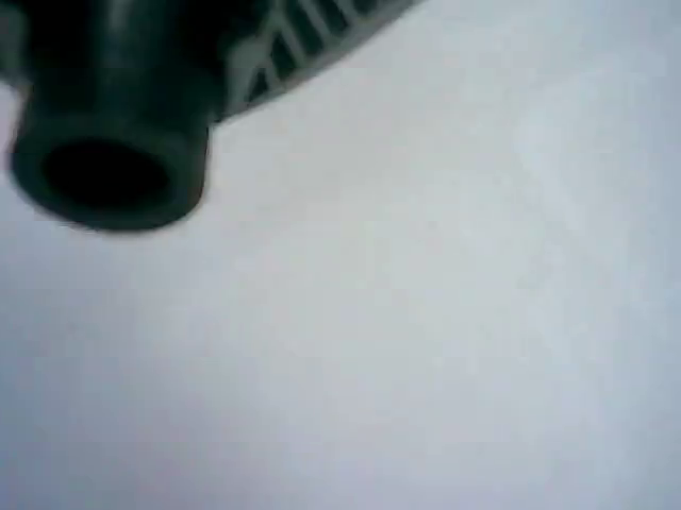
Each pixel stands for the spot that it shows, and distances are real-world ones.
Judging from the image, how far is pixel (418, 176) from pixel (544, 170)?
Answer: 0.042 m.
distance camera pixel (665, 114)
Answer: 0.153 m.
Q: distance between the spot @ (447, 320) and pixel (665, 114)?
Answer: 0.100 m.
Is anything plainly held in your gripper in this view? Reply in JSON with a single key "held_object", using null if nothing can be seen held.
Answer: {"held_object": null}
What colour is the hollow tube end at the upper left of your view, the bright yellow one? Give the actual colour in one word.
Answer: Black
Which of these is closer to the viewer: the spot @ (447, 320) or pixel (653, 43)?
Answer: Pixel (653, 43).
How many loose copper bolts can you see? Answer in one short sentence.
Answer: I can see no loose copper bolts.
